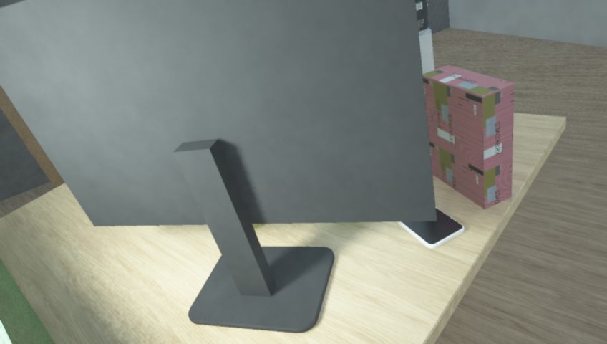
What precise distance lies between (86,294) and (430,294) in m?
0.628

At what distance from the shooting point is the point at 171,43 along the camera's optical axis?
45.1 cm

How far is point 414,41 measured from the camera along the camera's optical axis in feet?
1.248

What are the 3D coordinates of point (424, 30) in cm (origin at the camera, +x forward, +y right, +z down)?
(83.4, 25.5, -29.7)

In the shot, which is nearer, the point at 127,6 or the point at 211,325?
the point at 127,6

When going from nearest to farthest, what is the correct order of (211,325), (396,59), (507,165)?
(396,59) < (211,325) < (507,165)

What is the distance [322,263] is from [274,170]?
0.220 meters

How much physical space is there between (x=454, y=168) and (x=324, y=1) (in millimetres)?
454

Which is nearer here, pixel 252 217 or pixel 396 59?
pixel 396 59

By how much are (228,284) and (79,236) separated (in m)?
0.497

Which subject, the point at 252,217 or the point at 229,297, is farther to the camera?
the point at 229,297

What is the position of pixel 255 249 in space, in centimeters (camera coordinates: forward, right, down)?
(58.3, -7.1, 11.3)

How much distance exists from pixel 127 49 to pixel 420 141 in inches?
14.07

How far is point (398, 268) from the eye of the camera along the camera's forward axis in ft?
2.040

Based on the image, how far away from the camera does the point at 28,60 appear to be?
0.522m

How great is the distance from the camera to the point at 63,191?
1.199 metres

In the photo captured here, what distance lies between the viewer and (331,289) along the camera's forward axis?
24.36 inches

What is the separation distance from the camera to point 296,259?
680 mm

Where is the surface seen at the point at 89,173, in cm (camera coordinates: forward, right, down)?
(61.6, -33.1, 0.3)

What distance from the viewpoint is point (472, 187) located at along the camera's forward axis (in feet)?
2.274

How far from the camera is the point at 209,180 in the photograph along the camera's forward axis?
51.8 cm

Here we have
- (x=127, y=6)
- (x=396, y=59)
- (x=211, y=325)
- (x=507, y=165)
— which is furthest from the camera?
(x=507, y=165)

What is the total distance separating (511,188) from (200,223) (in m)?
0.526
